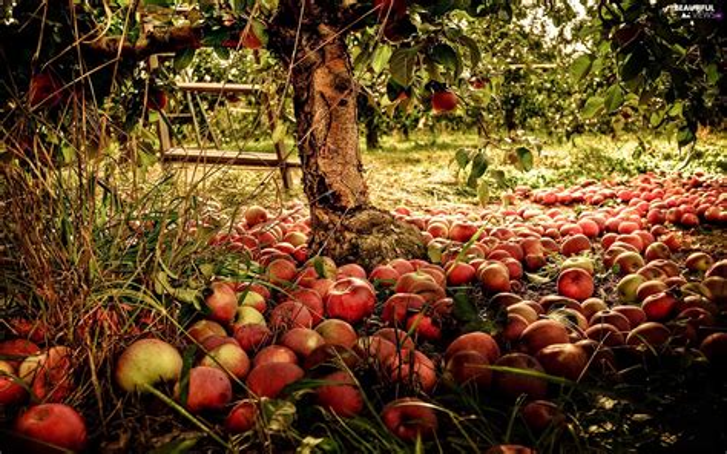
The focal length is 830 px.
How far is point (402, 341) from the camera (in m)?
1.337
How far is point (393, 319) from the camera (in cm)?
150.1
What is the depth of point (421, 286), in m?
1.614
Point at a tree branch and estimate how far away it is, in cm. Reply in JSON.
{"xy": [149, 43], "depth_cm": 177.2}
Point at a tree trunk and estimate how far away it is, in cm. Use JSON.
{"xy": [339, 157], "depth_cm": 187.5}
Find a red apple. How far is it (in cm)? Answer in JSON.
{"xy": [410, 419], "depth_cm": 118.1}
